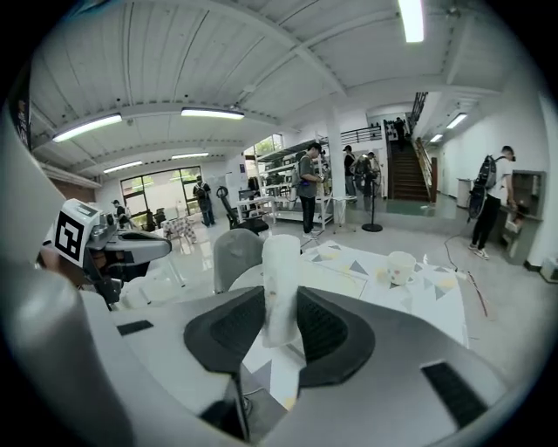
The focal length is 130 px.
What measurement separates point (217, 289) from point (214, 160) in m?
5.902

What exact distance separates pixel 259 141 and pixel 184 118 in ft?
8.066

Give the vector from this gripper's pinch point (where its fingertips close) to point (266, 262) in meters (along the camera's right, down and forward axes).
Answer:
(-0.006, -0.020, 0.002)

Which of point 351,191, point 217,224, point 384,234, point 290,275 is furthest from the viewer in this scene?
point 217,224

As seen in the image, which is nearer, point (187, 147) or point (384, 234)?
point (384, 234)

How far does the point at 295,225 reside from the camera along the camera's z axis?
3170 mm

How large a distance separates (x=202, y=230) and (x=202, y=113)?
3319 mm

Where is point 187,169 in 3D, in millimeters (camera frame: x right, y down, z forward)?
(-3791, -2157, 4494)

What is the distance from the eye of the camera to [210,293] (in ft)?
4.477

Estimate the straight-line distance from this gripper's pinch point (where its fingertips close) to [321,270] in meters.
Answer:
0.360

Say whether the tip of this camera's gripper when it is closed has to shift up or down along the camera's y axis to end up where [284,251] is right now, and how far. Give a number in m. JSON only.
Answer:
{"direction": "up", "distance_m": 0.029}

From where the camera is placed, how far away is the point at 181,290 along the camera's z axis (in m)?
1.386

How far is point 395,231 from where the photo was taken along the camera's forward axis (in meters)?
2.018

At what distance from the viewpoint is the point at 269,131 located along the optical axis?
3572mm

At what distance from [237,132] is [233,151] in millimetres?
1463

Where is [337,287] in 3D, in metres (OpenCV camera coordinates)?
(0.160, 0.184, 0.336)

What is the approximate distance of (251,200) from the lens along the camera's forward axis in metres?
3.046

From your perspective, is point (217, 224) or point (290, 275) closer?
point (290, 275)

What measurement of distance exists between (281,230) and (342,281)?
2636 mm

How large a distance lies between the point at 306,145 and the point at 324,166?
62.8cm

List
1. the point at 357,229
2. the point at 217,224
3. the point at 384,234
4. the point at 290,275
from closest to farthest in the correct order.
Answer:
the point at 290,275 < the point at 384,234 < the point at 357,229 < the point at 217,224

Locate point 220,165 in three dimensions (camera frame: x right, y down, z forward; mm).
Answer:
(-2636, -2479, 5134)

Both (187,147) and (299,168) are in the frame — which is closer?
(299,168)

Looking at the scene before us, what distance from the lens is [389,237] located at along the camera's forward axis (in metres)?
1.872

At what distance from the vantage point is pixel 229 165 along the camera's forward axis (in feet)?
16.889

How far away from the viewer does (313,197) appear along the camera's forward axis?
2.170 metres

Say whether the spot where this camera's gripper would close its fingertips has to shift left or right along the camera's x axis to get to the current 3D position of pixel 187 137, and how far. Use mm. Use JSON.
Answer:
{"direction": "left", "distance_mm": 2675}
